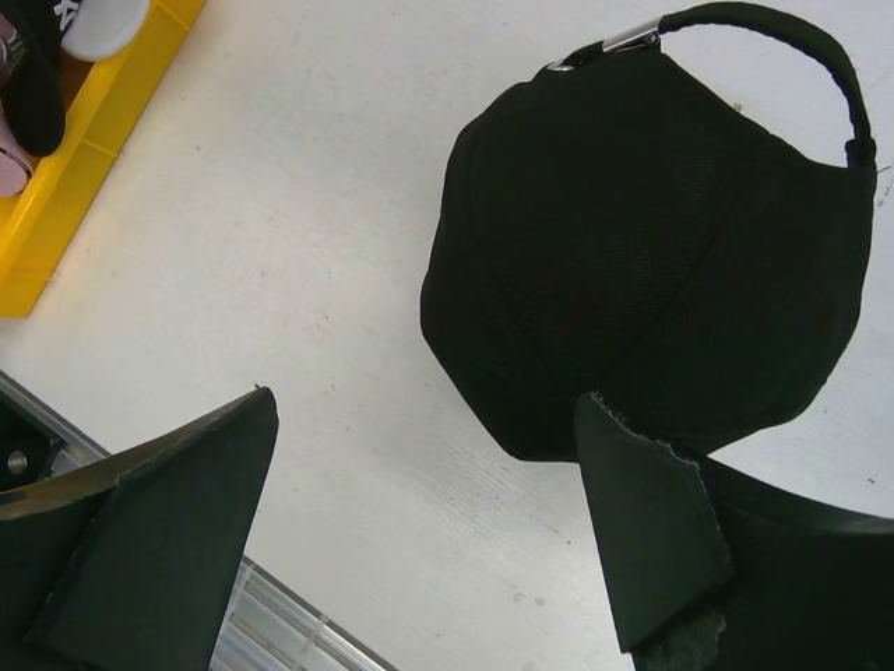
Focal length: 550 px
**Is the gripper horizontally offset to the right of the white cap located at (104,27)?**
Yes

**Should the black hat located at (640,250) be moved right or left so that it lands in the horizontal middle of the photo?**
Left

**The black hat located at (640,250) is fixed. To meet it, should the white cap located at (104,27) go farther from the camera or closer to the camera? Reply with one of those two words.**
Closer

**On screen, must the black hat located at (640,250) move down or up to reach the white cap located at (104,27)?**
Up

